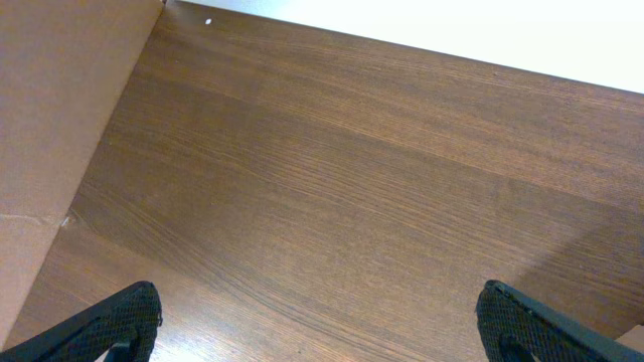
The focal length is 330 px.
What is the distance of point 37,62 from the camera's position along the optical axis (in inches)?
17.38

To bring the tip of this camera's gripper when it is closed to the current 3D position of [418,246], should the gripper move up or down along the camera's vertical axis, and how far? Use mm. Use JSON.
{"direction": "down", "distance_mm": 49}

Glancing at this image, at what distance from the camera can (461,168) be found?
0.427m

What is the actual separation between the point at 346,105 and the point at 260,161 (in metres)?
0.152

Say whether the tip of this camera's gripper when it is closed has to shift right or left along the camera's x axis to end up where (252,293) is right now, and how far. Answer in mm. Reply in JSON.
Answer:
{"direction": "left", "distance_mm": 97}

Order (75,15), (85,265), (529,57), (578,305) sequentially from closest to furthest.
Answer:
1. (578,305)
2. (529,57)
3. (75,15)
4. (85,265)

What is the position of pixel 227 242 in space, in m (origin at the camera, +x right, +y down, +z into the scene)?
(-0.137, 0.088, 0.470)

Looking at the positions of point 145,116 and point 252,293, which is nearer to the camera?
point 252,293

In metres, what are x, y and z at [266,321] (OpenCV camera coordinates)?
(-0.076, 0.187, 0.436)

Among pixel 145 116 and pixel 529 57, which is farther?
pixel 145 116

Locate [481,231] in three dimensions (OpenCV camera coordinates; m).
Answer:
(0.197, 0.062, 0.406)

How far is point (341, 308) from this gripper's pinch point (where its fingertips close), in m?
0.351

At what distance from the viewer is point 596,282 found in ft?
1.216

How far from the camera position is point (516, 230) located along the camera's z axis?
398 millimetres

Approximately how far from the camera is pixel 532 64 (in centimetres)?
43.0

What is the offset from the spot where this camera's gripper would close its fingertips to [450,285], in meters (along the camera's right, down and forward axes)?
(0.157, 0.093, 0.305)

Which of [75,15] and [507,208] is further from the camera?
[75,15]

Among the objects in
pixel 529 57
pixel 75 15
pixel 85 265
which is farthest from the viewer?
pixel 85 265

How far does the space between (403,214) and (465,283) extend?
11.1cm

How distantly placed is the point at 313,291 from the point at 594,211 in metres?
0.357

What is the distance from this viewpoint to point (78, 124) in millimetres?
517

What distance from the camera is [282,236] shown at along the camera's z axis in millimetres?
456

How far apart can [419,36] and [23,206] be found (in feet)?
2.073

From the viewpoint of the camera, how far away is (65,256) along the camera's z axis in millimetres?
522

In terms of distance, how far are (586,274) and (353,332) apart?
0.281m

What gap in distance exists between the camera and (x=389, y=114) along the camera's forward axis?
46.1cm

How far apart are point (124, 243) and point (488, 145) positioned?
1.809 ft
